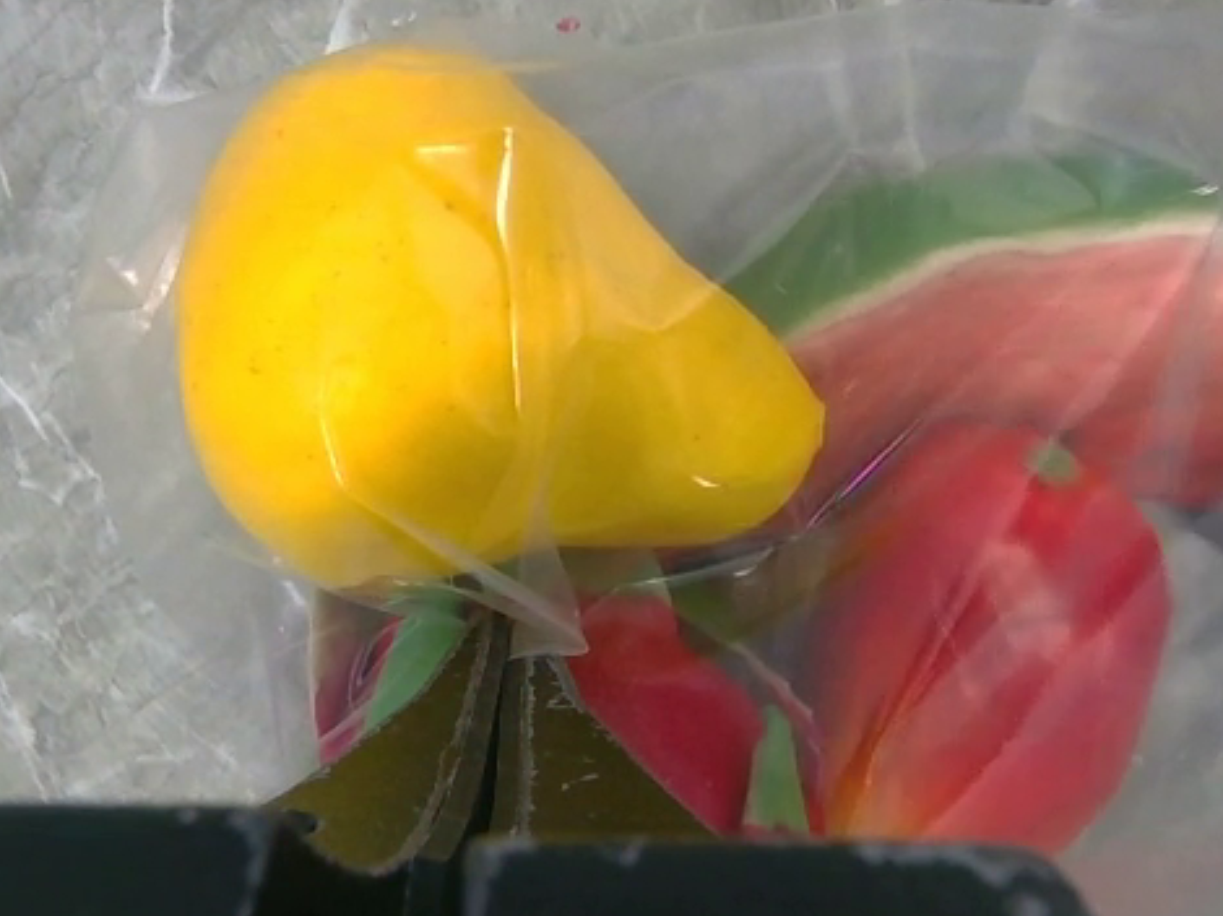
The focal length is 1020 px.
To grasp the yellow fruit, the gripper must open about 7.2 centimeters.
